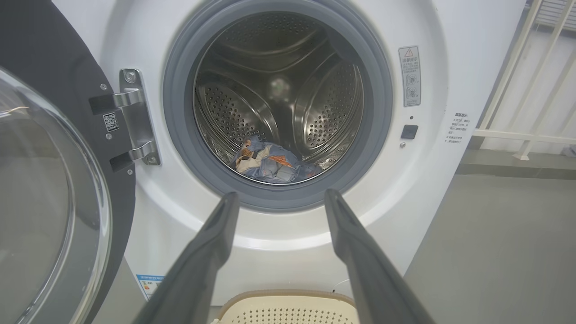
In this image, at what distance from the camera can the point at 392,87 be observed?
0.31 meters

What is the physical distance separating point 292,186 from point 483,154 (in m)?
1.64

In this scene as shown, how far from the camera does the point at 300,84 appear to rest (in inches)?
24.46

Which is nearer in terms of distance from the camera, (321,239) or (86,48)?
(86,48)

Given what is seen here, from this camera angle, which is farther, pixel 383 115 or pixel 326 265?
pixel 326 265

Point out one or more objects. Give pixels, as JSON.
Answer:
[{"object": "door", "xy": [49, 198]}]

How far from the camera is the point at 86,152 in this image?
16.7 centimetres

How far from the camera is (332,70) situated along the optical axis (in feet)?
1.99

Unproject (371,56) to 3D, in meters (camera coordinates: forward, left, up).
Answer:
(0.283, -0.109, 0.157)

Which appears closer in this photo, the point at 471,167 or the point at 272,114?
the point at 272,114

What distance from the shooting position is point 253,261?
440mm

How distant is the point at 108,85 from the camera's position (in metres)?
0.25

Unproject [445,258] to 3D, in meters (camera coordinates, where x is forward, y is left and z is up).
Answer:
(0.719, -0.526, -0.279)

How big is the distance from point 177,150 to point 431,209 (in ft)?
1.48

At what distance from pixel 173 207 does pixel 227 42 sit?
0.44 m

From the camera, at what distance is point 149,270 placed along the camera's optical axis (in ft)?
1.46

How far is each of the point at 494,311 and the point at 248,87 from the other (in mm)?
921

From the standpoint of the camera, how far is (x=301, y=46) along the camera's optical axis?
55.3 centimetres
